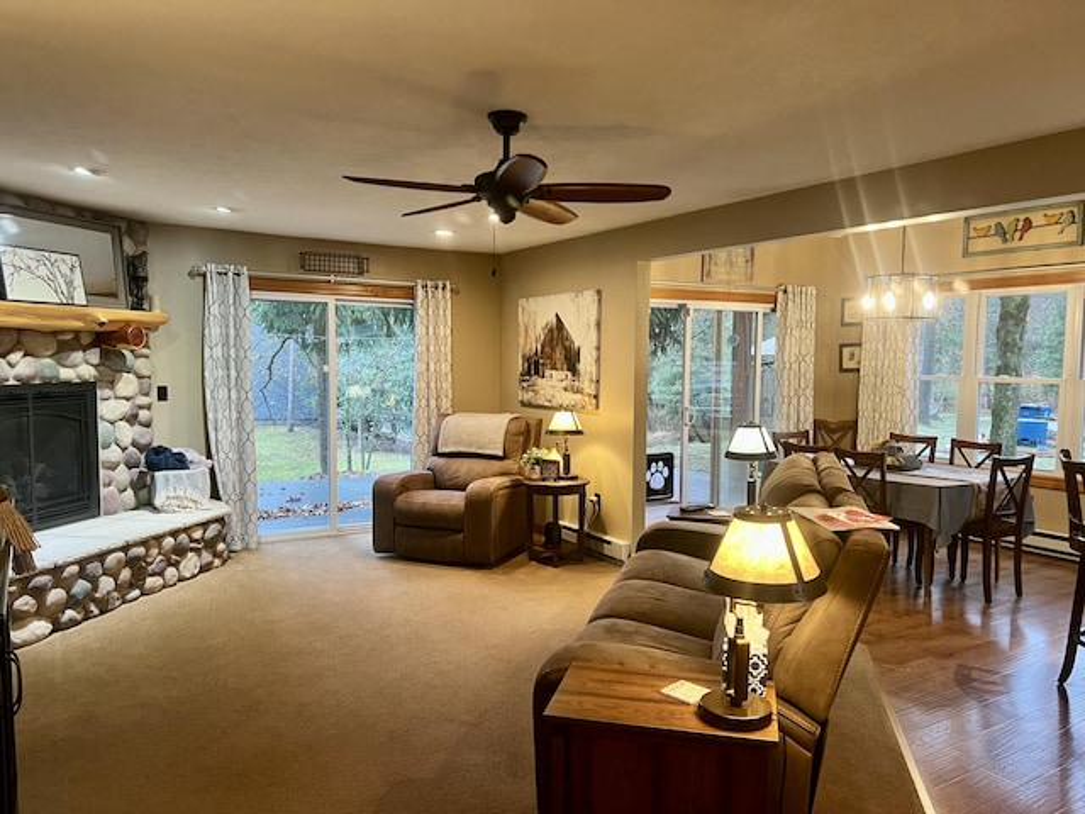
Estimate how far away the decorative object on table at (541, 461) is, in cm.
571.9
